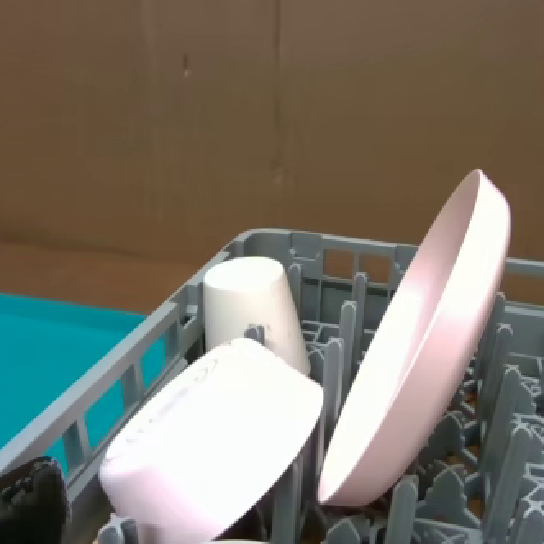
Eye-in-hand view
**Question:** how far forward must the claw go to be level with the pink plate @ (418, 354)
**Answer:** 0.088 m from the fingertips.

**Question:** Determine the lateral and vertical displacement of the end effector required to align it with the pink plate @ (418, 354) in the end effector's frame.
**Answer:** It's 0.034 m right and 0.025 m down in the gripper's frame.

